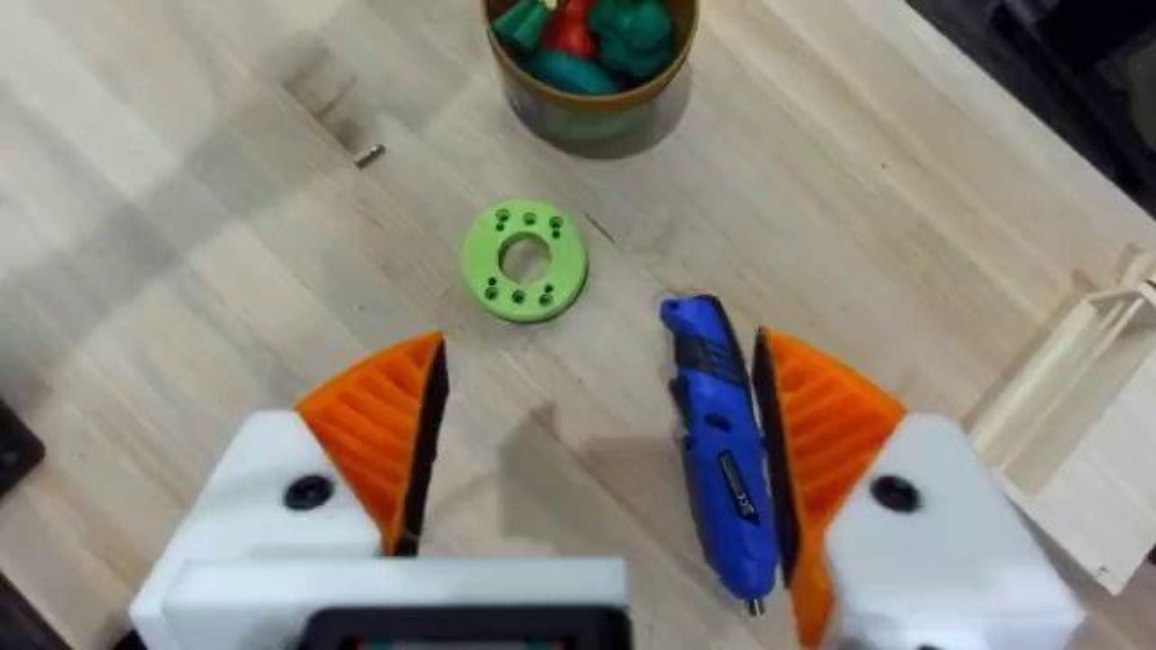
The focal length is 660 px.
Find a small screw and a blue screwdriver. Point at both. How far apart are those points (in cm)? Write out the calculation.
Small screw: pixel (371, 154), depth ~ 49.5 cm
Blue screwdriver: pixel (725, 443), depth ~ 43.1 cm
Gap across the image ~ 32.4 cm
Depth gap = 49.5 - 43.1 = 6.4 cm
Straight-line distance = sqrt(gap across the image**2 + depth gap**2) = sqrt(32.4**2 + 6.4**2) = 33.0 cm
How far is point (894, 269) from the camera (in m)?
0.503
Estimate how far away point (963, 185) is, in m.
0.517
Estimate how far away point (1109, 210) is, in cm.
52.0
